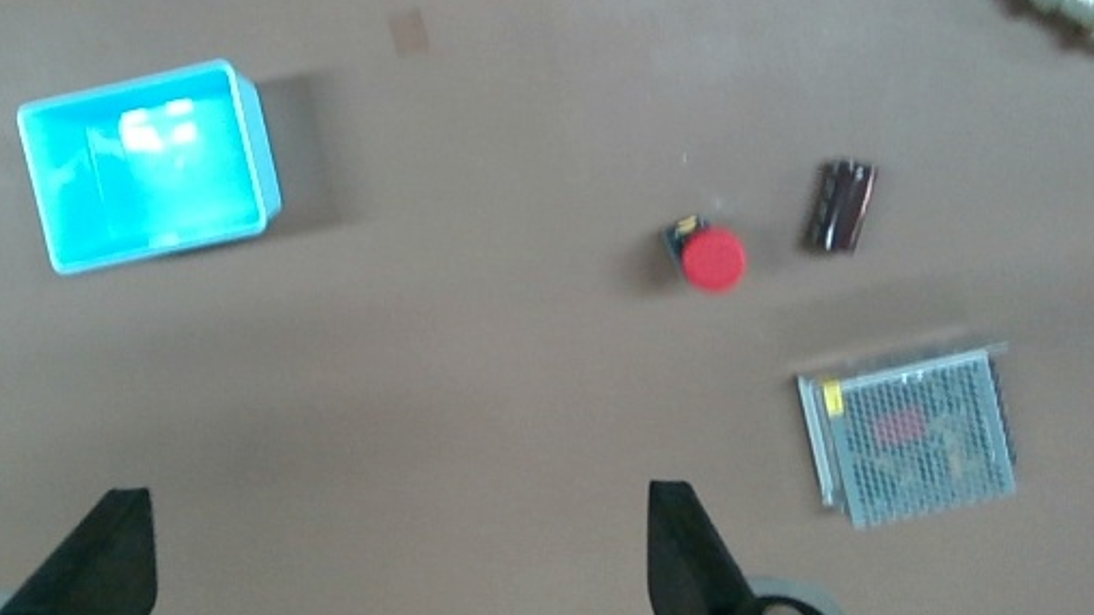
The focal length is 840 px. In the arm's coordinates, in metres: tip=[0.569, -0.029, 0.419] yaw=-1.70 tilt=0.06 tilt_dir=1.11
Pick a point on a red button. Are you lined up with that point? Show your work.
Red button: pixel (713, 255)
Going straight down, the gripper lands at: (479, 234)
Error right in the picture ≈ 0.145 m
Error up in the picture ≈ -0.006 m
Picture right, in the arm's axes = (cos(yaw), sin(yaw)) = (cos(-1.70), sin(-1.70)) = (-0.129, -0.992)
Picture up, in the arm's axes = (-sin(yaw), cos(yaw)) = (0.992, -0.129)
Move = error right * picture right + error up * picture up = 0.145 * (-0.129, -0.992) + (-0.006) * (0.992, -0.129) = (-0.025, -0.143) m
New position = tip + move = (0.569, -0.029) + (-0.025, -0.143) = (0.544, -0.172) m
Distance to move = sqrt((-0.025)^2 + (-0.143)^2) = 0.145 m
Lined up (within 0.02 m)? 0.145 >= 0.02, so no
